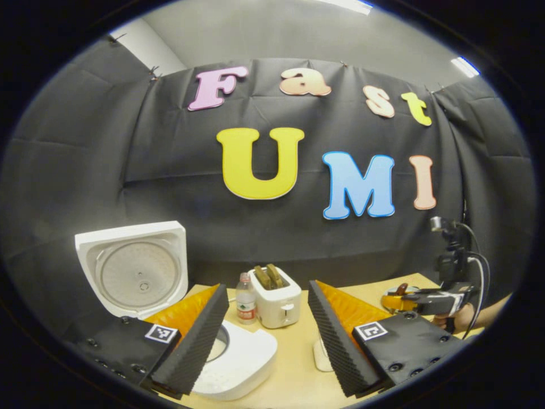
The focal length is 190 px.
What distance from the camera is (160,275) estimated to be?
355 mm

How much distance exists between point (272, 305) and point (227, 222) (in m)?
0.426

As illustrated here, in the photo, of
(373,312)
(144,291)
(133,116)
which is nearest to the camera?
(373,312)

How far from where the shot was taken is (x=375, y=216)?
2.437 ft

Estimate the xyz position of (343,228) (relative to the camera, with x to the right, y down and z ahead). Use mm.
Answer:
(315, 120, 756)

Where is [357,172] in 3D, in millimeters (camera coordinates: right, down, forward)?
(380, -163, 736)

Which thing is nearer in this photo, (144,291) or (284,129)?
(144,291)

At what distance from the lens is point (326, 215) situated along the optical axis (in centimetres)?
75.8

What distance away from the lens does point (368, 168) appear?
28.80 inches

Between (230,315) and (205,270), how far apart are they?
0.915ft

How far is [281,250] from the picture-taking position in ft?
2.526

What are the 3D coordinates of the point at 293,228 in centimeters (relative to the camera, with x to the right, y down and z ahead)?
(9.2, 11.7, 76.4)

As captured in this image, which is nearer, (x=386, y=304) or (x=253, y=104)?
(x=386, y=304)

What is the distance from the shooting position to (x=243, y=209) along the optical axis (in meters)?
0.751

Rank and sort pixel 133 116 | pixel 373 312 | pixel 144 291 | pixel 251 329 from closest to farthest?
pixel 373 312 → pixel 144 291 → pixel 251 329 → pixel 133 116

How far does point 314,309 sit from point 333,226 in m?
0.686

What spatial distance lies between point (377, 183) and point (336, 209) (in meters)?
0.247

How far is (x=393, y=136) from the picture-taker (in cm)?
70.9

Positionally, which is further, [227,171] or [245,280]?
[227,171]

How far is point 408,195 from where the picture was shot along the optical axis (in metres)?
0.723

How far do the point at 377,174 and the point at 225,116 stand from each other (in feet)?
2.494

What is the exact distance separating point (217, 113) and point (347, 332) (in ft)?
3.003

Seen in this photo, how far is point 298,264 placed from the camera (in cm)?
77.6
